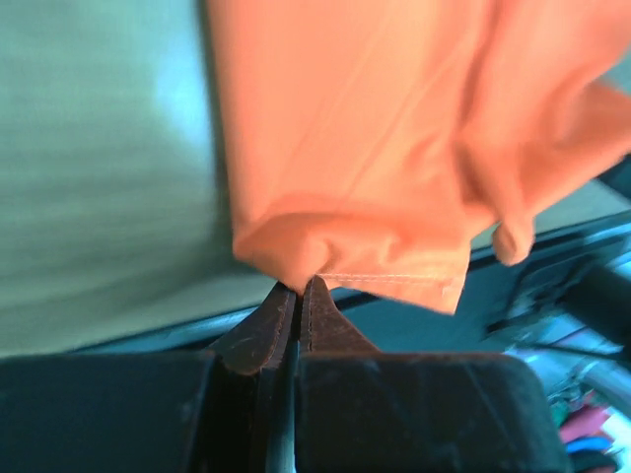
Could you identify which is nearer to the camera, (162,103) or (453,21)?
(162,103)

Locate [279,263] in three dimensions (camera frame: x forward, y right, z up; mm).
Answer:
(125, -13, -7)

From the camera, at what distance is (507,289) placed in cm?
31.2

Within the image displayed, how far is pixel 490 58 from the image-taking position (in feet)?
0.53

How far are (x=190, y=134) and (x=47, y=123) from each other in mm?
37

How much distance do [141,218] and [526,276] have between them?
0.30m

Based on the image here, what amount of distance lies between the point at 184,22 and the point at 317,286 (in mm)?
86

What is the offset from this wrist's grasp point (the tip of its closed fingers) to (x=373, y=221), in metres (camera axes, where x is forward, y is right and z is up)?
(0.003, 0.028, 0.024)

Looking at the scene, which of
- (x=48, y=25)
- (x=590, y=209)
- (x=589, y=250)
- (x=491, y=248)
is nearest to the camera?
(x=48, y=25)

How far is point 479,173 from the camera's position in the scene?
0.18 metres

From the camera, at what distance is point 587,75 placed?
0.20 metres

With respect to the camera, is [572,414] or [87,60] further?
[572,414]

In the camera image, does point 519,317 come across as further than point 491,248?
Yes

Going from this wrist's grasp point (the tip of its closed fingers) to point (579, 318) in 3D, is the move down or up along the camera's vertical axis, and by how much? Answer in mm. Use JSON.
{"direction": "down", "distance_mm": 53}

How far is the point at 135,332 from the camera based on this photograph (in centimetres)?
14.7

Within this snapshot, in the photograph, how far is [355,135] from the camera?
0.14m

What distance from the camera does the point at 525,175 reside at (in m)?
0.18

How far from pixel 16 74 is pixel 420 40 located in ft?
0.41

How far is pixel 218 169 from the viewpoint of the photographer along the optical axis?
131 millimetres

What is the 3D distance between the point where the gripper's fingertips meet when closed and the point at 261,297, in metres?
0.03

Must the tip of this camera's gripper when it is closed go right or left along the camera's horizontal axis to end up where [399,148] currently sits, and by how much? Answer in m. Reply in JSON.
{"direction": "right", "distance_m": 0.039}

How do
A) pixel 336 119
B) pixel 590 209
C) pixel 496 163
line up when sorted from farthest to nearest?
1. pixel 590 209
2. pixel 496 163
3. pixel 336 119

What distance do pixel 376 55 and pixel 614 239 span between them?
39.4 cm

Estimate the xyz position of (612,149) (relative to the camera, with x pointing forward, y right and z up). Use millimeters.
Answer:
(184, 142, 45)

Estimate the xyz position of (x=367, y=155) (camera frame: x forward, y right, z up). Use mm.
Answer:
(148, 19, 33)

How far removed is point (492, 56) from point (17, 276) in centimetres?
19.1

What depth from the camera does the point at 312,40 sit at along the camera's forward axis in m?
0.12
